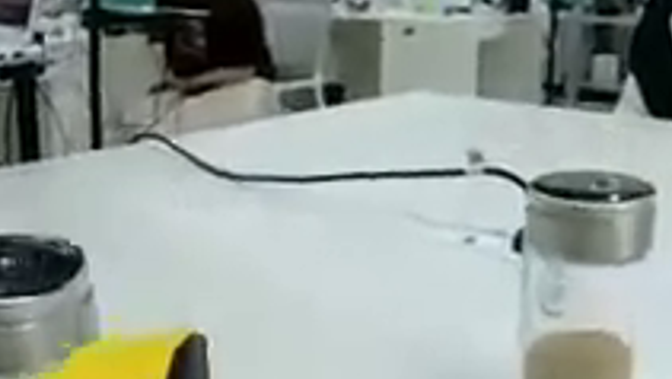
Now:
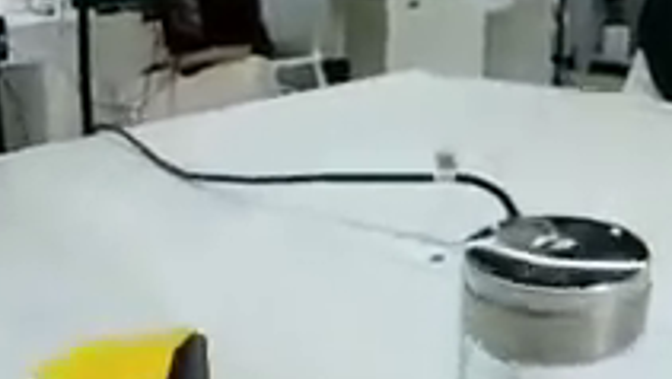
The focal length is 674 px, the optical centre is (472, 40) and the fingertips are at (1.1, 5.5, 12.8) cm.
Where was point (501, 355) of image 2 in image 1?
[549, 257]
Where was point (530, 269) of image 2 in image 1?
[585, 197]
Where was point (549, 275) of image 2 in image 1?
[598, 200]
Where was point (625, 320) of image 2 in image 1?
[641, 232]
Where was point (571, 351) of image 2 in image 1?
[603, 255]
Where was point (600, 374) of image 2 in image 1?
[625, 279]
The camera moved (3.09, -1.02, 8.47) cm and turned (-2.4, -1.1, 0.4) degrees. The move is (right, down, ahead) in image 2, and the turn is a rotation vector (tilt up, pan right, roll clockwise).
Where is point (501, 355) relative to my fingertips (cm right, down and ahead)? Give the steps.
Match in image 1: (549, 257)
Lens distortion: too large to triangulate
Depth by eye ≈ 16.5 cm
Right of the camera ≈ 0.8 cm
Down from the camera ≈ 8.4 cm
Offset = (right, down, depth) - fingertips = (0.8, 8.4, 16.5) - (1.1, 5.5, 12.8) = (-0.3, 2.9, 3.7) cm
Would the fingertips close on that exact spot? no
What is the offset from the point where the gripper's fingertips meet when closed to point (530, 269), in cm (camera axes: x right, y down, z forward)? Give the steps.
Match in image 1: (585, 197)
Lens distortion: small
Corrected for the turn = (585, 197) rotated by (2.4, 1.1, -0.4) degrees = (598, 167)
Disparity in y = 167 - 269 = -102 px
Pixels from centre = 167 - 40 = 127 px
Depth = (focal length × move down - pixels from centre × move ahead) / disparity = (674 × (-1.02) - 127 × 8.47) / (-102) = (-687.48 - 1075.69) / (-102) = -1763.17 / (-102) = 17.3 cm
Right of the camera ≈ 1.6 cm
Down from the camera ≈ 6.2 cm
Offset = (right, down, depth) - fingertips = (1.6, 6.2, 17.3) - (1.1, 5.5, 12.8) = (0.5, 0.7, 4.5) cm
Would the fingertips close on that exact spot? no
